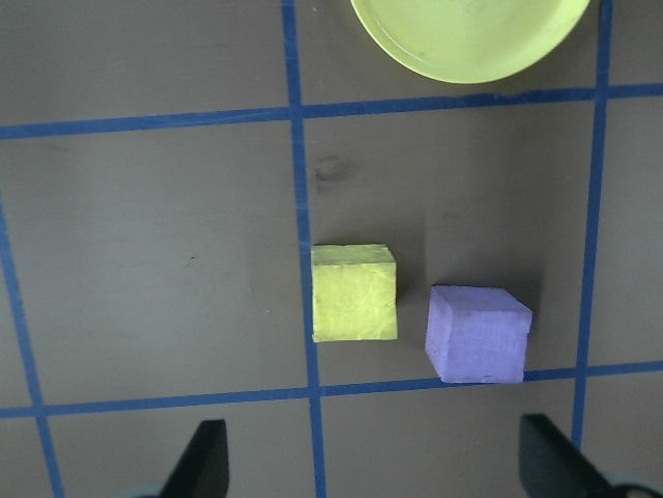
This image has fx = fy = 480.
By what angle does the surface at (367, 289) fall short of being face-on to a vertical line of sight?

about 1°

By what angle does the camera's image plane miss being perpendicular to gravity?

about 14°

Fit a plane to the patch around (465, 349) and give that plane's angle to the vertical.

about 89°

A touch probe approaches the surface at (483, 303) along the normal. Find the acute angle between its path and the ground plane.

about 0°

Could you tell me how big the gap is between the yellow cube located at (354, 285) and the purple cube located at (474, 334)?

about 3.6 cm

